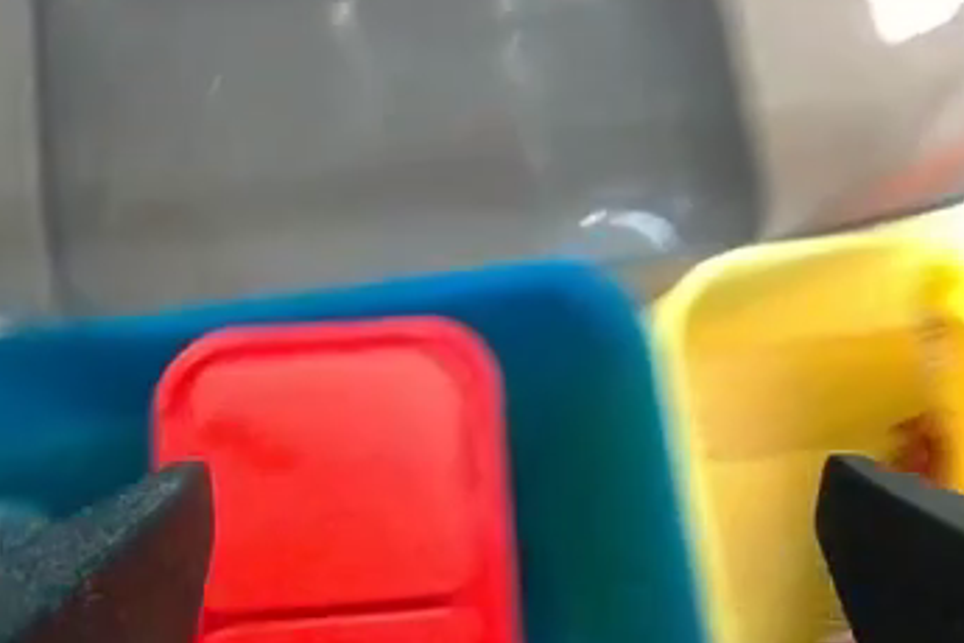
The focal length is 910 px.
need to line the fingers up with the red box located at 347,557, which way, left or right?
left
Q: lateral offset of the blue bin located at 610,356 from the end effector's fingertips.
It comes to 2.0 cm right.
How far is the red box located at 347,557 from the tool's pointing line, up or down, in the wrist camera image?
1.8 cm down in the tool frame.
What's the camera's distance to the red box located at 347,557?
The red box located at 347,557 sits about 12.8 cm away.
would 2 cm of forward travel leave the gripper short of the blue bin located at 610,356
yes
